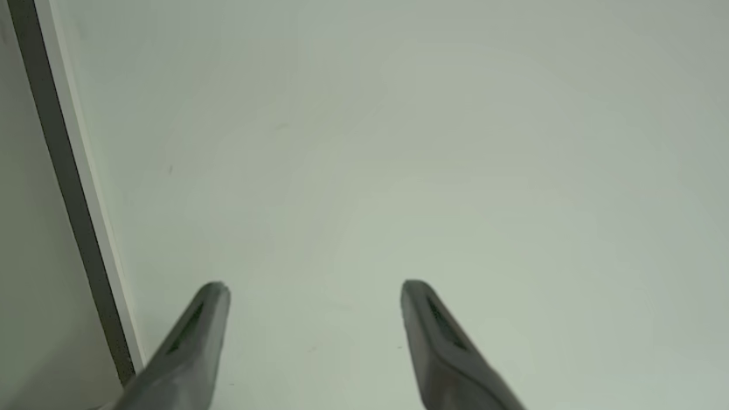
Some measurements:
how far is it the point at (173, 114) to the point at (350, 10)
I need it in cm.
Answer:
28.6
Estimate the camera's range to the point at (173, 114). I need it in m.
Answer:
0.616
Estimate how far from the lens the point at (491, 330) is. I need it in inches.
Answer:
30.8
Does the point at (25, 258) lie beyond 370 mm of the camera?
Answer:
yep
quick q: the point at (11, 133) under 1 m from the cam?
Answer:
yep
